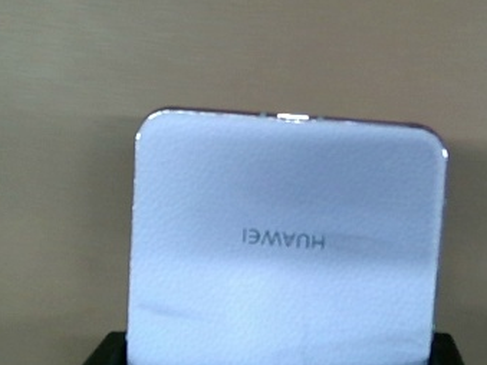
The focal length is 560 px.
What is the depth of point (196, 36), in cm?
17.0
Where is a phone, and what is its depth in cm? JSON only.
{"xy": [283, 263], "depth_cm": 13.4}
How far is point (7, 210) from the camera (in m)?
0.17
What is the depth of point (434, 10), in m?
0.18
